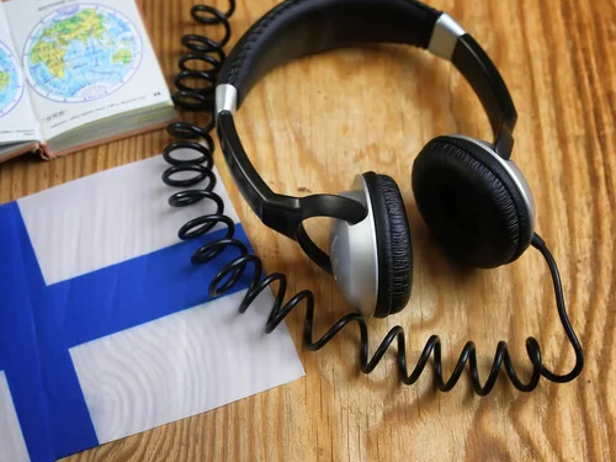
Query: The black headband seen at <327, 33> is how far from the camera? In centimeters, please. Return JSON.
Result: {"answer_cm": 67.7}
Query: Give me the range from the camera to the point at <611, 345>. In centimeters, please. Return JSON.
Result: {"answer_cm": 62.3}
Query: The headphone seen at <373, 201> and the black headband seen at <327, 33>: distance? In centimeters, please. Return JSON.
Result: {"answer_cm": 14.2}
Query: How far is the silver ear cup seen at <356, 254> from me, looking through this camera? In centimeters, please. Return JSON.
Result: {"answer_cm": 57.4}
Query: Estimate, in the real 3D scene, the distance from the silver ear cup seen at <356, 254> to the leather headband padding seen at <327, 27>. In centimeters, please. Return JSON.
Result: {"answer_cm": 16.2}
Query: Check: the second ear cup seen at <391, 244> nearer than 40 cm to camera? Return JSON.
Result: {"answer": false}
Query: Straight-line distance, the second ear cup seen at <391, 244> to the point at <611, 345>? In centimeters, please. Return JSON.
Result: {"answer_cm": 14.8}
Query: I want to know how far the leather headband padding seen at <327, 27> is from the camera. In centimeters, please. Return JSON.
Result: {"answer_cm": 67.2}
